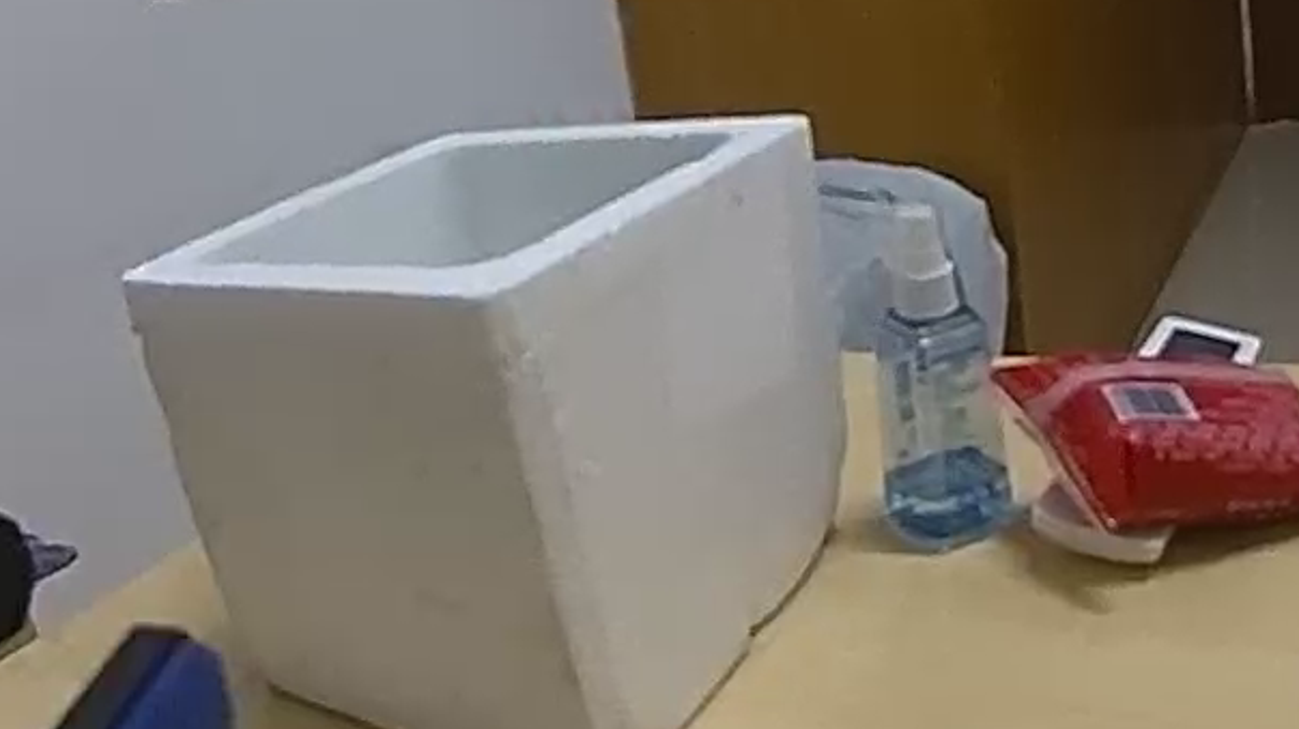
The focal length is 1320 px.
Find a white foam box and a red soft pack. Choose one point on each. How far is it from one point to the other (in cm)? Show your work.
White foam box: at (504, 413), depth: about 32.8 cm
Red soft pack: at (1160, 444), depth: about 42.5 cm
Difference in the image plane: about 19.8 cm
Depth difference = 42.5 - 32.8 = 9.7 cm
Straight-line distance = sqrt(difference in the image plane^2 + depth difference^2) = sqrt(19.8^2 + 9.7^2) = 22.0 cm
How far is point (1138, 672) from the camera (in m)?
0.388
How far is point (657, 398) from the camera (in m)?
0.380
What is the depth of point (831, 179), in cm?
182.4
